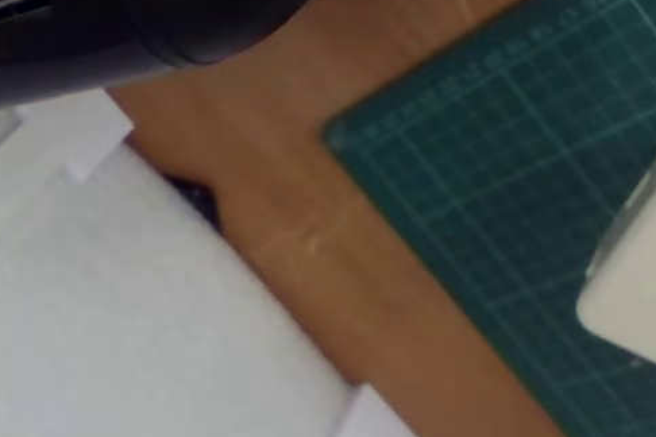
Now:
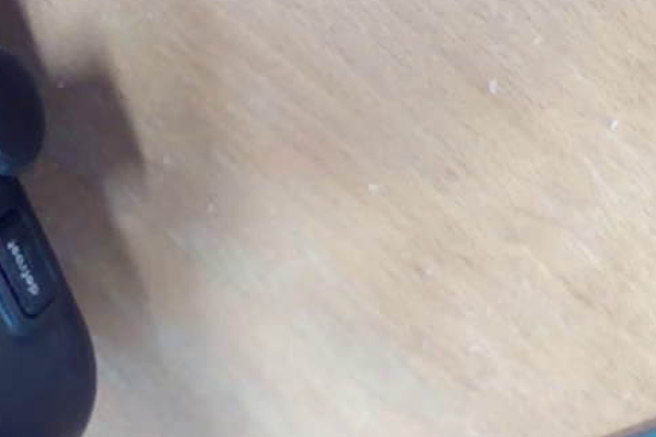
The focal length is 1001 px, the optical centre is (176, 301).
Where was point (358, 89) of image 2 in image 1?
out of view
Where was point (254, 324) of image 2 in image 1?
out of view
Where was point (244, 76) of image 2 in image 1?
out of view
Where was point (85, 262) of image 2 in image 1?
out of view
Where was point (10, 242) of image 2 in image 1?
out of view
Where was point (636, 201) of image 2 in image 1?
out of view
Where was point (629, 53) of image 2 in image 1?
out of view
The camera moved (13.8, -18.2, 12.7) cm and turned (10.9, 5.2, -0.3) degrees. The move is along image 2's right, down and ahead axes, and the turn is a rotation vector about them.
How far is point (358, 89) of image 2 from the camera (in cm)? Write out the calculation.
In image 1: out of view, so can't triangulate
Estimated depth: about 27.7 cm
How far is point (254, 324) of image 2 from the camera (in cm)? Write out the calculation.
In image 1: out of view, so can't triangulate
Estimated depth: about 33.5 cm
